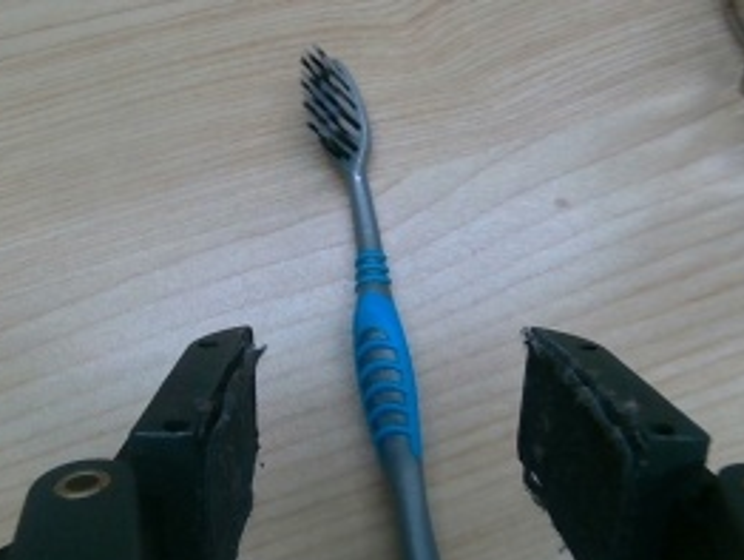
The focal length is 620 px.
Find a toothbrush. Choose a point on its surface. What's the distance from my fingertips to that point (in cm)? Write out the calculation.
Where the fingertips would meet: at (385, 382), depth: about 11.4 cm
Toothbrush: at (339, 120), depth: about 16.0 cm
Forward = object depth - fingertip depth = 16.0 - 11.4 = 4.6 cm
Right of the fingertips: about -0.8 cm
Down from the fingertips: about -6.5 cm
Total distance = sqrt(forward^2 + right^2 + down^2) = sqrt(4.6^2 + (-0.8)^2 + (-6.5)^2) = 8.0 cm
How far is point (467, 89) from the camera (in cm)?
16.9
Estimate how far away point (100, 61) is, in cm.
18.0
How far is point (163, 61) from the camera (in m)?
0.178
